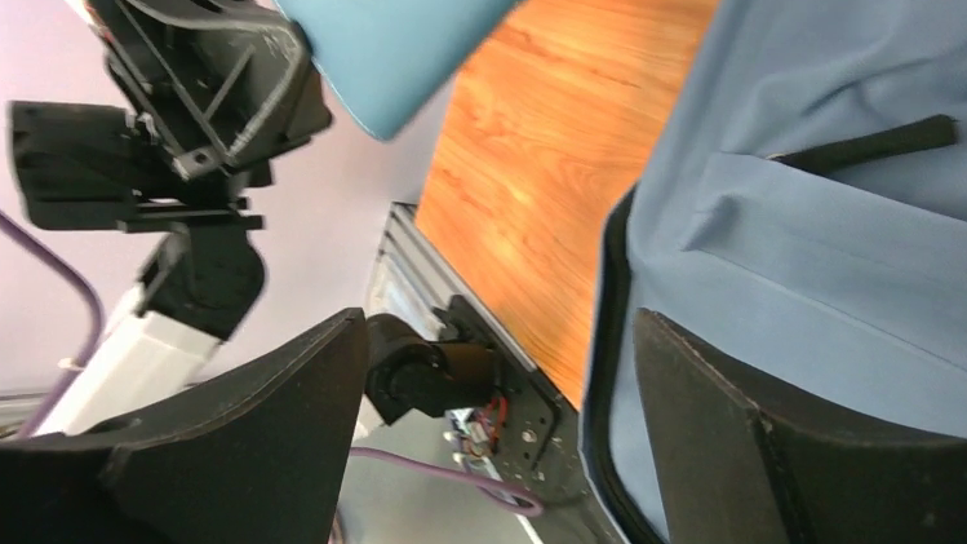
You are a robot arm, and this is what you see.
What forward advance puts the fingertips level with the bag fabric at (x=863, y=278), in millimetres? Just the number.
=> 32
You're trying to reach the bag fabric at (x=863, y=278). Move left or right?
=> right
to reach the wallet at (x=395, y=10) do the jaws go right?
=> No.
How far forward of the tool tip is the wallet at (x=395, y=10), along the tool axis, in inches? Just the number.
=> 3.8
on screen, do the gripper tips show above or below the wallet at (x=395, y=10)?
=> Below.
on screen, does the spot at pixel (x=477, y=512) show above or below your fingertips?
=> Below.
